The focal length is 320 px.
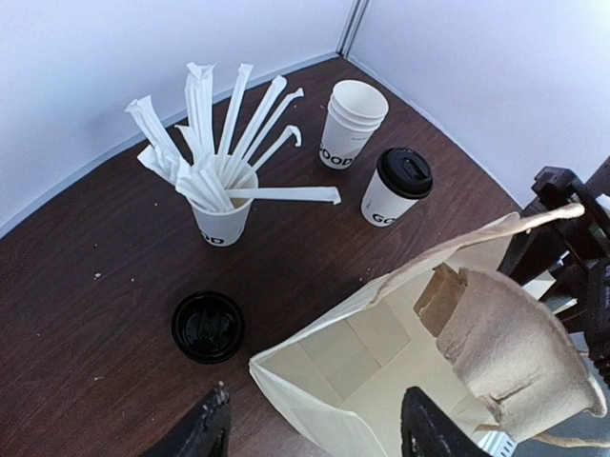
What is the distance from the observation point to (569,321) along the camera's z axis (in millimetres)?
147

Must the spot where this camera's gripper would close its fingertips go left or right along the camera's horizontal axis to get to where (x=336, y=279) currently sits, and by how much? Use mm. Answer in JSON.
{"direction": "right", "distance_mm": 33}

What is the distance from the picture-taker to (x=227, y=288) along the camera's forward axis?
0.418m

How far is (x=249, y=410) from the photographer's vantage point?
0.351 m

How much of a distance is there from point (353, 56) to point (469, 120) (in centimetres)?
36.3

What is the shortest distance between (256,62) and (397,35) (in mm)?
359

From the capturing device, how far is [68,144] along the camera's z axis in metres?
0.395

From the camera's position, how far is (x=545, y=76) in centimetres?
49.2

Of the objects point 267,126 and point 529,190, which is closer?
point 267,126

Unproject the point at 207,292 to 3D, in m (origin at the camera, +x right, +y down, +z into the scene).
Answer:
(-0.132, 0.068, 0.380)

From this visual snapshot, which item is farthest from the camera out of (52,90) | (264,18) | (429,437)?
(264,18)

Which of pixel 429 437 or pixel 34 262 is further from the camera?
pixel 34 262

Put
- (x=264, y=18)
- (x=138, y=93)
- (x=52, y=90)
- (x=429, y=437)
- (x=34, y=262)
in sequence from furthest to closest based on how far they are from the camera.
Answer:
(x=264, y=18)
(x=138, y=93)
(x=34, y=262)
(x=52, y=90)
(x=429, y=437)

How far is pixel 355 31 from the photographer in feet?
2.399

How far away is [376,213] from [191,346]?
12.91 inches

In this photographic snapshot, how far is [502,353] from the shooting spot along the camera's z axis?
0.401 feet

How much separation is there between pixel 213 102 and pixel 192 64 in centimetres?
30.6

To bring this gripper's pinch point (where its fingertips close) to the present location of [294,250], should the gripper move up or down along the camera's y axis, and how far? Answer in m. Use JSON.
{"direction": "up", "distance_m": 0.034}

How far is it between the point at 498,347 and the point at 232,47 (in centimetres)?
62.6

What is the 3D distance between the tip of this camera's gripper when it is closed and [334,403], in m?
0.328

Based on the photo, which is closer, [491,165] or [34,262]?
[34,262]

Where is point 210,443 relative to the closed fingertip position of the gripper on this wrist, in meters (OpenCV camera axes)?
(-0.030, 0.004, -0.019)

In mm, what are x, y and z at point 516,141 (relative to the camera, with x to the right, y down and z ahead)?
(477, -228, 631)

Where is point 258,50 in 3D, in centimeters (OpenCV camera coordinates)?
(-11.5, -39.2, 58.8)

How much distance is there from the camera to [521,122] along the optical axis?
593 millimetres

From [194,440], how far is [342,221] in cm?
46.0

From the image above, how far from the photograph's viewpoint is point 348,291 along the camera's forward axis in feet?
1.500
